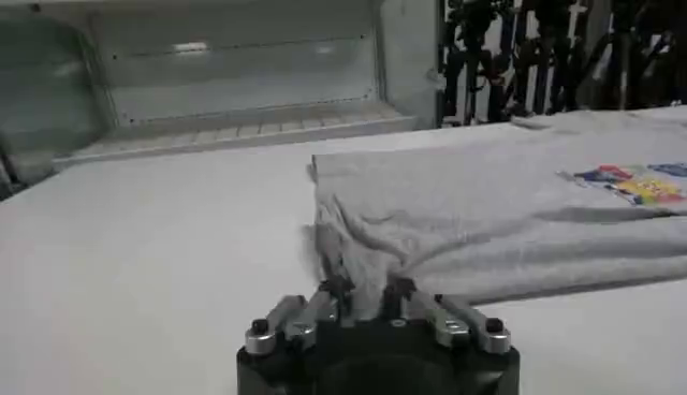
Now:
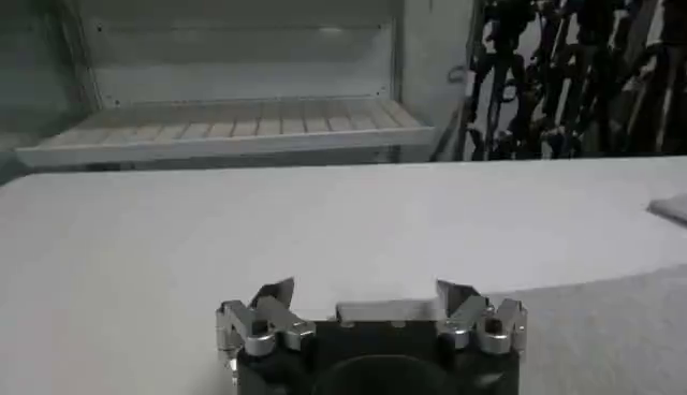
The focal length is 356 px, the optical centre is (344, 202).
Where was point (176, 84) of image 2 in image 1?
[184, 100]
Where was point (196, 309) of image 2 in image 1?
[231, 218]
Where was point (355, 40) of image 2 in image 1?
[341, 49]
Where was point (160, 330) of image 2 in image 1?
[207, 229]
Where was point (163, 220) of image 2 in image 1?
[195, 179]
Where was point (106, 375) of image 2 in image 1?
[176, 249]
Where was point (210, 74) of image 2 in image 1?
[214, 89]
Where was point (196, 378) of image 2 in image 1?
[237, 246]
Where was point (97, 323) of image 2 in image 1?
[162, 229]
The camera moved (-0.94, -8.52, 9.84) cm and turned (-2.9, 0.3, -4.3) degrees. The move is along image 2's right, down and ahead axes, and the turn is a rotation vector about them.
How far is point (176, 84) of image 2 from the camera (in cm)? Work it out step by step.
Match in image 1: (184, 100)
Lens distortion: small
With the camera's turn undone = (184, 100) rotated by (2.9, -0.3, 4.3) degrees = (188, 68)
Shift in y = 68 - 84 = -16 px
Pixels from centre = 68 - 202 = -134 px
Depth = (focal length × move down - pixels from centre × move ahead) / shift = (356 × (-8.52) - (-134) × 9.84) / (-16) = (-3033.12 - (-1318.56)) / (-16) = -1714.56 / (-16) = 107.2 cm
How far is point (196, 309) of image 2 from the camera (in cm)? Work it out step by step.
Match in image 1: (231, 218)
Lens distortion: small
With the camera's turn undone = (231, 218) rotated by (2.9, -0.3, 4.3) degrees = (229, 191)
Shift in y = 191 - 309 = -118 px
Pixels from centre = 191 - 202 = -11 px
Depth = (focal length × move down - pixels from centre × move ahead) / shift = (356 × (-8.52) - (-11) × 9.84) / (-118) = (-3033.12 - (-108.24)) / (-118) = -2924.88 / (-118) = 24.8 cm
